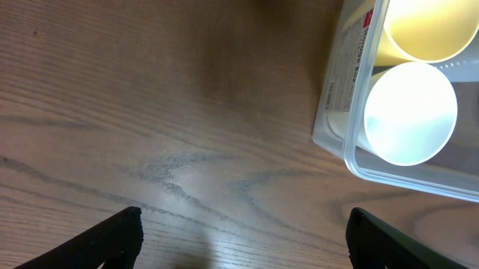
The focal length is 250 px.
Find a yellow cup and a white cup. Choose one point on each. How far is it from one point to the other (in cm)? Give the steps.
Yellow cup: pixel (429, 30), depth ≈ 19.6 cm
White cup: pixel (409, 118), depth ≈ 18.9 cm
Difference across the image ≈ 7.6 cm
Depth difference = 19.6 − 18.9 = 0.7 cm
Total distance = √(difference across the image² + depth difference²) = √(7.6² + 0.7²) = 7.6 cm
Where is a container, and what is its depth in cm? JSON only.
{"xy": [444, 176], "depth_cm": 29.1}
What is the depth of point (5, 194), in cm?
24.2
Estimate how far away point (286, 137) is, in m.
0.265
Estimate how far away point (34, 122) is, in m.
0.236
